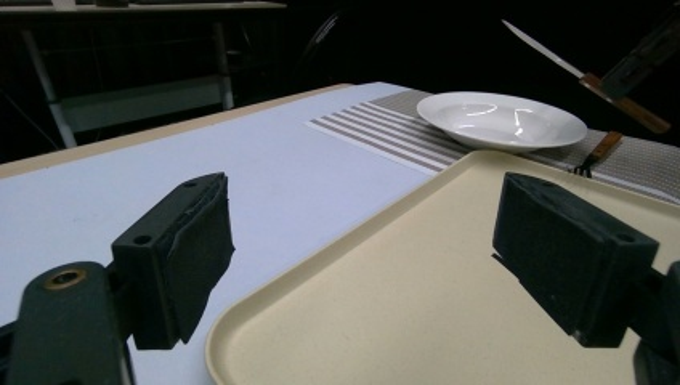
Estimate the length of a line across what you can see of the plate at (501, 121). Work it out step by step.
Actual size ≈ 20.5 cm
Opposite edges: (418, 111), (586, 133)
Size in pixels = √((586 - 418)² + (133 - 111)²) = 169 px
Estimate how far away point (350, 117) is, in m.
0.544
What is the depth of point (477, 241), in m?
0.290
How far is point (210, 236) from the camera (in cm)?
8.7
